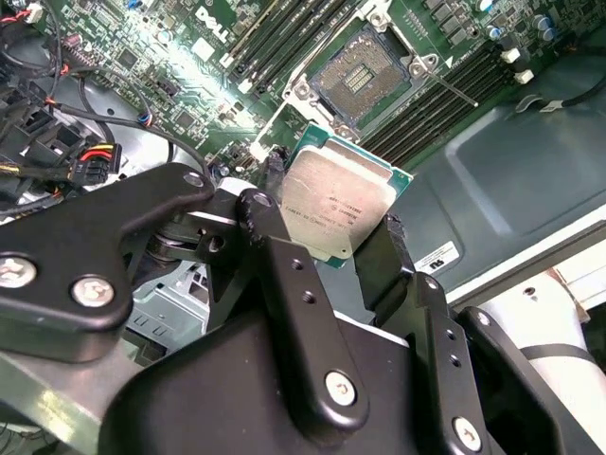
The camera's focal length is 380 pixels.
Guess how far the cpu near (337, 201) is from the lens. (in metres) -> ~0.144m
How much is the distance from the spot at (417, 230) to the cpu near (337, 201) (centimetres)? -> ~14.8cm
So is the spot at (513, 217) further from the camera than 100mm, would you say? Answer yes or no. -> yes
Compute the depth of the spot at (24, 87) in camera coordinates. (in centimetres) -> ~25.4cm
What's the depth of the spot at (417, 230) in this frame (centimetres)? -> ~27.4cm
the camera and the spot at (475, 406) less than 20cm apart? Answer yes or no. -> yes
